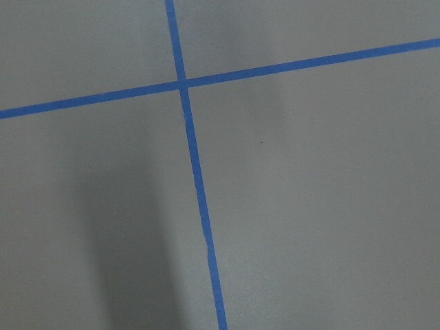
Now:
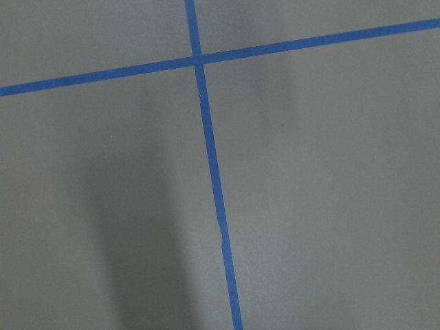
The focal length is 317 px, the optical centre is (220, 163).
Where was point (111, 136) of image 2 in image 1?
[102, 155]
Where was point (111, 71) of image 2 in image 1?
[102, 95]
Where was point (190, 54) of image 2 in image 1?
[175, 79]
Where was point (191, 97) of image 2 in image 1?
[177, 118]
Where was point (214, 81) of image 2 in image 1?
[198, 103]
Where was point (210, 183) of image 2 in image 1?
[196, 198]
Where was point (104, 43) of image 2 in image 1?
[95, 70]
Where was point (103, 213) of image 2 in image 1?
[95, 227]
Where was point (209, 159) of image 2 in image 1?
[194, 175]
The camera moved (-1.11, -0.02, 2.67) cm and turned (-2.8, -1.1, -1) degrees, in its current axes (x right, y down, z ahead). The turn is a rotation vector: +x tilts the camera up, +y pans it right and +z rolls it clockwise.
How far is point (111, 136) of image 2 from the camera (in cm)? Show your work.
Same point in image 1: (102, 155)
Lens distortion: small
With the camera's turn undone = (102, 155) rotated by (2.8, 1.1, 1) degrees = (109, 138)
Shift in x = 109 - 111 = -2 px, too small to triangulate
Depth by eye: about 35.4 cm
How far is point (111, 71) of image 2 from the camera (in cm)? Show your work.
Same point in image 1: (102, 95)
Lens distortion: small
With the camera's turn undone = (102, 95) rotated by (2.8, 1.1, 1) degrees = (109, 77)
Shift in y = 77 - 71 = 6 px, too small to triangulate
Depth by eye: about 35.0 cm
